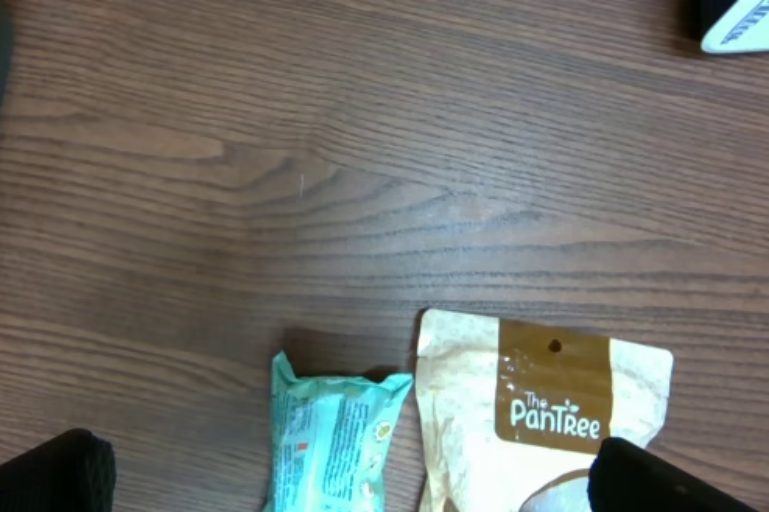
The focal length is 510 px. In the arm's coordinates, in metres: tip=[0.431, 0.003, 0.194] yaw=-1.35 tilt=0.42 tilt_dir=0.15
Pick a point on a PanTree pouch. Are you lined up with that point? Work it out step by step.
PanTree pouch: pixel (530, 389)
Spot straight below the gripper: (334, 326)
Gap right in the image ≈ 0.107 m
Gap up in the image ≈ -0.031 m
Image right, in the arm's axes = (cos(yaw), sin(yaw)) = (cos(-1.35), sin(-1.35)) = (0.219, -0.976)
Image up, in the arm's axes = (-sin(yaw), cos(yaw)) = (0.976, 0.219)
Move = gap right × image right + gap up × image up = 0.107 × (0.219, -0.976) + (-0.031) × (0.976, 0.219) = (-0.007, -0.111) m
New position = tip + move = (0.431, 0.003) + (-0.007, -0.111) = (0.424, -0.108) m
Distance to move = √((-0.007)² + (-0.111)²) = 0.111 m
Lined up (within 0.02 m)? 0.111 ≥ 0.02, so no
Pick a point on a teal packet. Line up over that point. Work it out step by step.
Teal packet: pixel (333, 413)
Spot straight below the gripper: (334, 326)
Gap right in the image ≈ 0.000 m
Gap up in the image ≈ -0.042 m
Image right, in the arm's axes = (cos(yaw), sin(yaw)) = (cos(-1.35), sin(-1.35)) = (0.219, -0.976)
Image up, in the arm's axes = (-sin(yaw), cos(yaw)) = (0.976, 0.219)
Move = gap right × image right + gap up × image up = 0.000 × (0.219, -0.976) + (-0.042) × (0.976, 0.219) = (-0.041, -0.009) m
New position = tip + move = (0.431, 0.003) + (-0.041, -0.009) = (0.390, -0.006) m
Distance to move = √((-0.041)² + (-0.009)²) = 0.042 m
Lined up before the move (within 0.02 m)? 0.042 ≥ 0.02, so no
